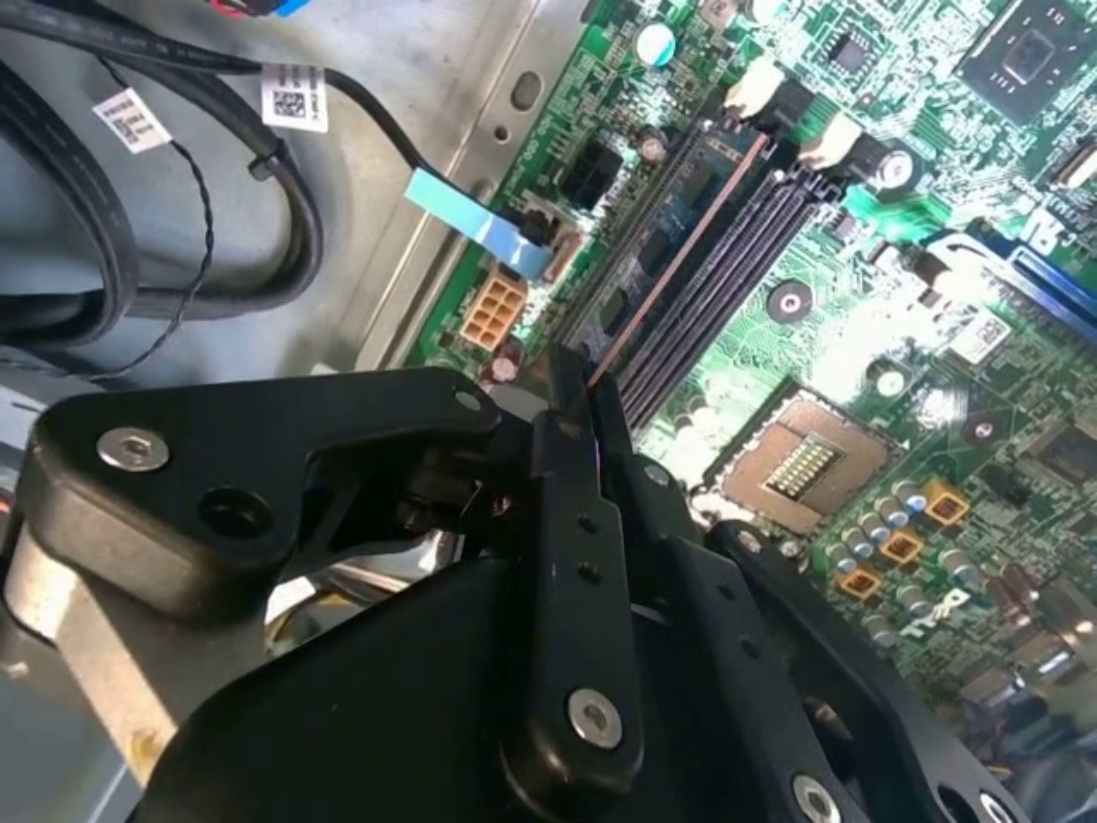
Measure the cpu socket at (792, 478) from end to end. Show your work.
Real size ≈ 3.9 cm
Opposite edges: (762, 515), (844, 417)
Size in pixels = √((844 − 762)² + (515 − 417)²) = 128 px
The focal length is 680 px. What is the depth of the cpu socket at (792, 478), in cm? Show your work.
Distance from the camera = focal length × real size / size in pixels = 680 × 3.9 / 128 = 20.7 cm
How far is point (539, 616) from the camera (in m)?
0.072
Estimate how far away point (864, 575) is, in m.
0.215
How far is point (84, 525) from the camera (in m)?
0.064
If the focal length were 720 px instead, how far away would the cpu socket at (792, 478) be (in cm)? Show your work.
Distance from the camera = focal length × real size / size in pixels = 720 × 3.9 / 128 = 21.9 cm
